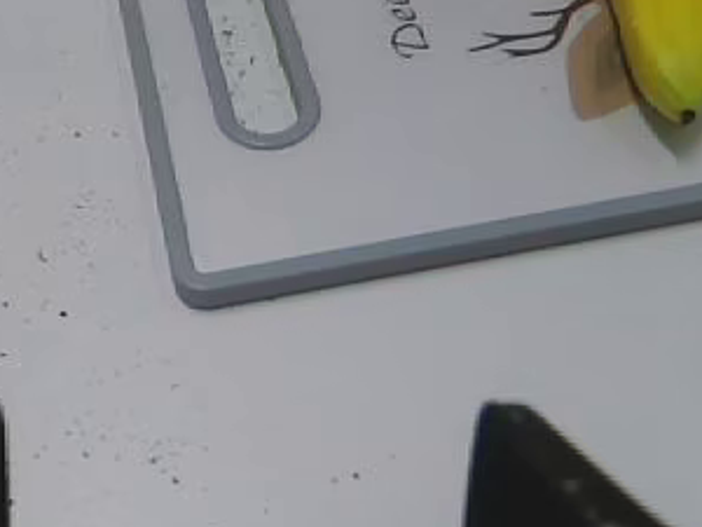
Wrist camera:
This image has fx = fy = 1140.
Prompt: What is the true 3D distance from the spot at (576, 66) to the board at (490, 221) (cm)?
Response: ~8.2cm

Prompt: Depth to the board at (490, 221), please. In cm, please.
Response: ~41.1cm

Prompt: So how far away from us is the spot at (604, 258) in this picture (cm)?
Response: ~41.0cm

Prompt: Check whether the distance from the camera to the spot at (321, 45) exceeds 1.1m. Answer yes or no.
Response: no

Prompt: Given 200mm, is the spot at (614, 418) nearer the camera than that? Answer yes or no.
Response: no

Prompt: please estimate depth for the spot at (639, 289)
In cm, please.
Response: ~40.3cm

